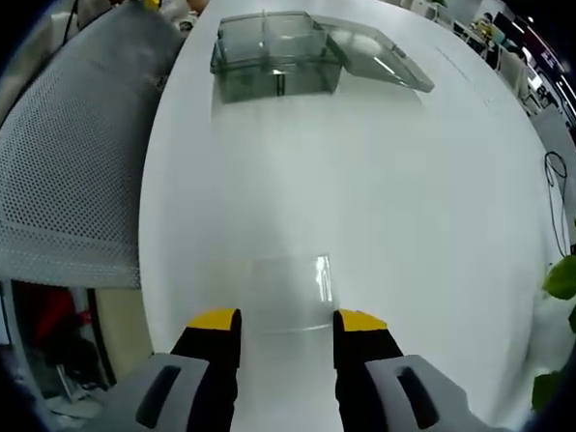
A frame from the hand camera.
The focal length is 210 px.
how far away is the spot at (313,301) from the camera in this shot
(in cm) Somewhere near 12.2 cm.
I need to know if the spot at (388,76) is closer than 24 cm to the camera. yes
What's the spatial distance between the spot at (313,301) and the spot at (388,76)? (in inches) Looks like 8.1 in.
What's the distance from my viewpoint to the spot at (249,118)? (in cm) Close to 16.4 cm.
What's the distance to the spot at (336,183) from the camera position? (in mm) Somewhere near 146 mm.
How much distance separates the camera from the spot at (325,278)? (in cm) Roughly 12.6 cm.
